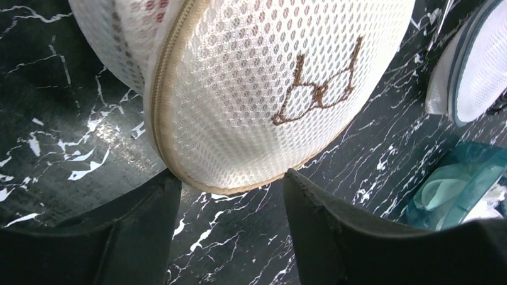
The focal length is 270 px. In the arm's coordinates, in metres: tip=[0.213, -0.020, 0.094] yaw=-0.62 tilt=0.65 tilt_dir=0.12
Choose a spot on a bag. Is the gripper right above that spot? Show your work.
Bag: pixel (254, 62)
Going straight down, the gripper lands at: (231, 171)
Error right in the image ≈ -0.005 m (as if seen from straight overhead; perspective puts the point's pixel right of the landing spot)
Error up in the image ≈ 0.063 m
Image right, in the arm's axes = (cos(yaw), sin(yaw)) = (cos(-0.62), sin(-0.62)) = (0.814, -0.581)
Image up, in the arm's axes = (-sin(yaw), cos(yaw)) = (0.581, 0.814)
Move = error right * image right + error up * image up = -0.005 * (0.814, -0.581) + 0.063 * (0.581, 0.814) = (0.033, 0.054) m
Goal = tip + move = (0.213, -0.020) + (0.033, 0.054) = (0.246, 0.034) m
Distance to move = sqrt(0.033^2 + 0.054^2) = 0.063 m
Lined up (within 0.02 m)? 0.063 >= 0.02, so no
